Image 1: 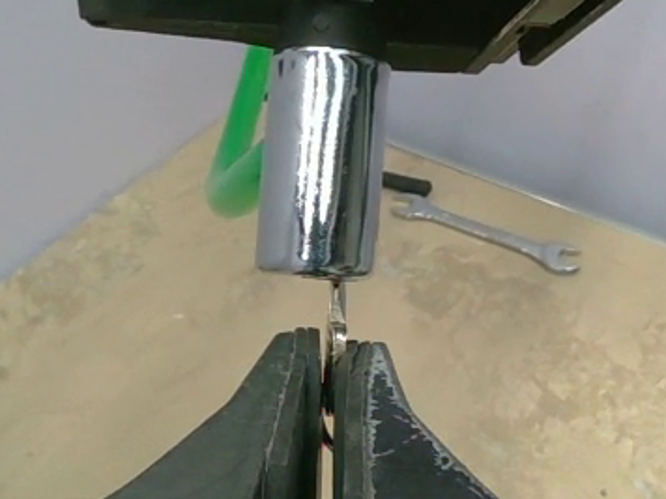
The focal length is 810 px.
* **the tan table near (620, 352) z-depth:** 604mm
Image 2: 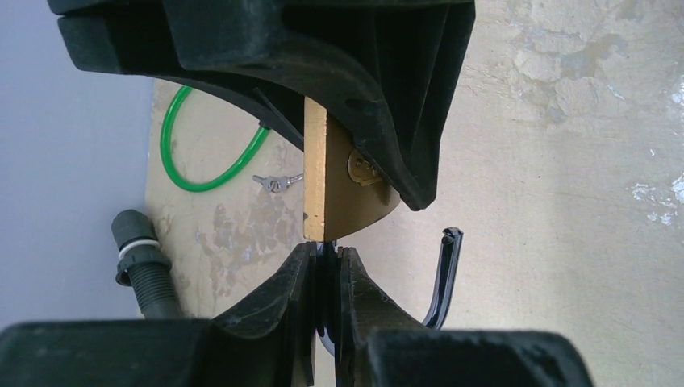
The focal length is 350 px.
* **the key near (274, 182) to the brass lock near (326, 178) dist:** 347mm
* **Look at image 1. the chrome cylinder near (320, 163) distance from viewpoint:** 139mm
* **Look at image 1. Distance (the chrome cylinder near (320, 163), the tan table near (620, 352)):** 522mm
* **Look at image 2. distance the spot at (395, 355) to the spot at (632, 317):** 322mm
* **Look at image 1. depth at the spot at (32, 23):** 595mm
